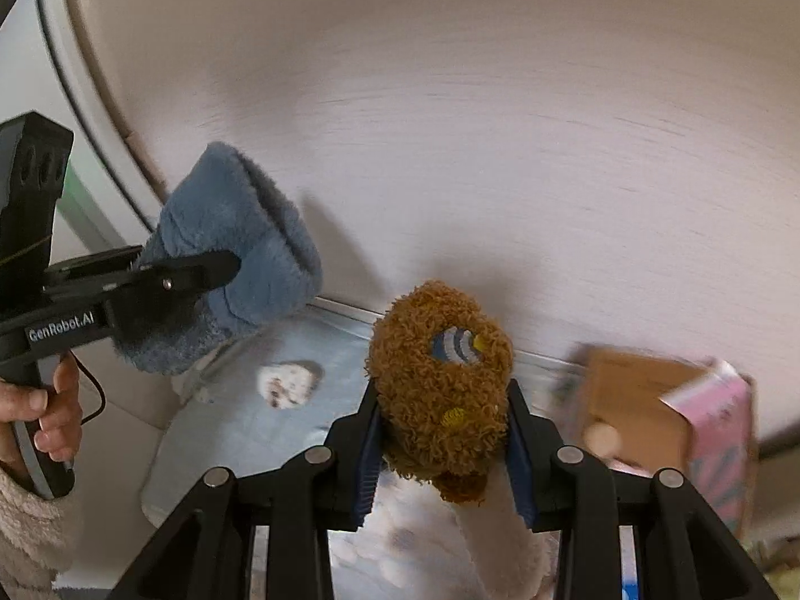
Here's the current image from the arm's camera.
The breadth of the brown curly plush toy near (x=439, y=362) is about 3.9 centimetres.
